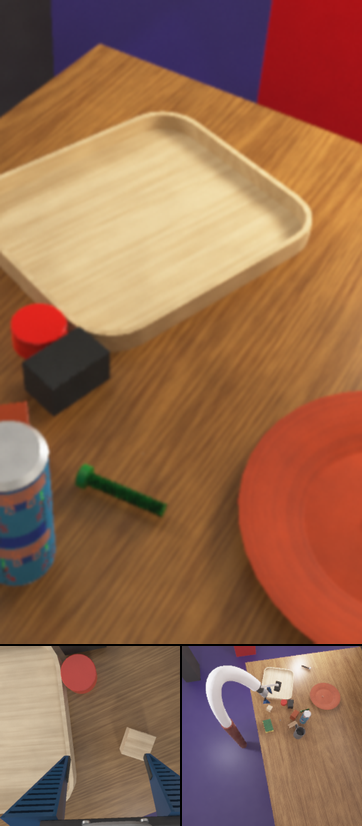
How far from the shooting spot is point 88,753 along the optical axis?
246mm

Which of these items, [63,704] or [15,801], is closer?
[63,704]

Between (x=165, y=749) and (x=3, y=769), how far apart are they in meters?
0.260

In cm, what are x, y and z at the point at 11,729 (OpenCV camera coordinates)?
(-12.3, -1.0, 25.2)

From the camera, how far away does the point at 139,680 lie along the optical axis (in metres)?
0.225

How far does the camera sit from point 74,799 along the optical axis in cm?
25.8

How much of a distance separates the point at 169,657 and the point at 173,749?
0.135 meters

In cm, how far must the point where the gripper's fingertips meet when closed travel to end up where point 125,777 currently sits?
11.7

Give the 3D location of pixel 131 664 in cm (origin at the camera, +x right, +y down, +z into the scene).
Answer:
(6.0, -10.4, 22.3)

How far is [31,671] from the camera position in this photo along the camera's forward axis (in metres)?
0.238

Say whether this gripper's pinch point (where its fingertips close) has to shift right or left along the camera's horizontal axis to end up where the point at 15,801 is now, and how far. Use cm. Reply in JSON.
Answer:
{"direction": "left", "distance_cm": 13.9}

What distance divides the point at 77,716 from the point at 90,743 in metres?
0.047

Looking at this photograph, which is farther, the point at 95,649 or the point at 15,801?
the point at 15,801

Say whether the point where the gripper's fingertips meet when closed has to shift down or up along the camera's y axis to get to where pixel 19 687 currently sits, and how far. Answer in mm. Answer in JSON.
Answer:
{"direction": "up", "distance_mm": 93}

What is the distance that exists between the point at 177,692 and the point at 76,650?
15.7cm

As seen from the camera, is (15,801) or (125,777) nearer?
(125,777)

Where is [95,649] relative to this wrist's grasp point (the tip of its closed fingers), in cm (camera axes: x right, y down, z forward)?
(-0.9, -14.5, 8.1)

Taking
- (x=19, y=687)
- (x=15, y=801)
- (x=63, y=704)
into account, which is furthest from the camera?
(x=15, y=801)

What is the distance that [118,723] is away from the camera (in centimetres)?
23.5

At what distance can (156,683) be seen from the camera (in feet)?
0.730

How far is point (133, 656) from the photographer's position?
0.727 ft

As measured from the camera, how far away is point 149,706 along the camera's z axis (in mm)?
227

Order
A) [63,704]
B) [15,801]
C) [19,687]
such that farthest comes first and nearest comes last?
[15,801]
[19,687]
[63,704]

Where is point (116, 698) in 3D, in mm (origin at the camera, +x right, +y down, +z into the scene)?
(40, -57, 231)

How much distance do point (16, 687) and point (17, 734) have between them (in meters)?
0.072

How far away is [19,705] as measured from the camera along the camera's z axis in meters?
0.246

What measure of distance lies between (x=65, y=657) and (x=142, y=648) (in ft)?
0.369
